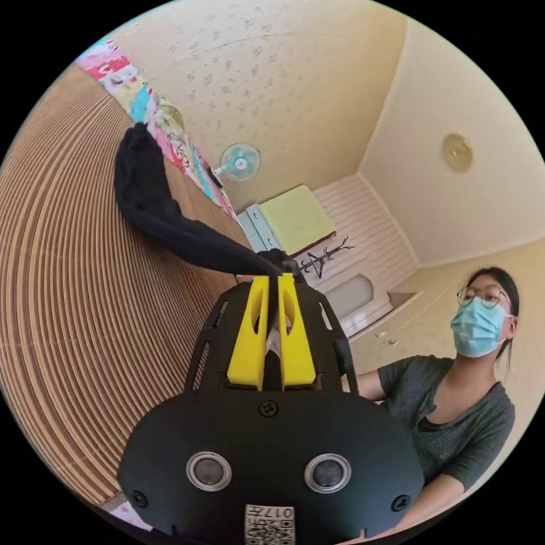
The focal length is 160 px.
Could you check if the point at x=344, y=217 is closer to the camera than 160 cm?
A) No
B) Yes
A

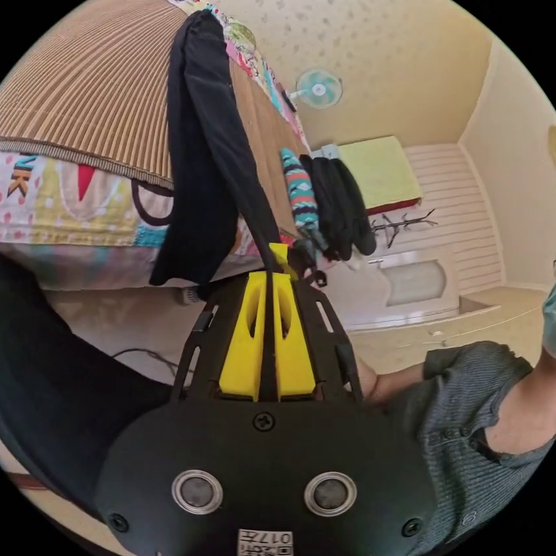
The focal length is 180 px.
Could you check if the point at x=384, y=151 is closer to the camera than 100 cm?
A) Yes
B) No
B

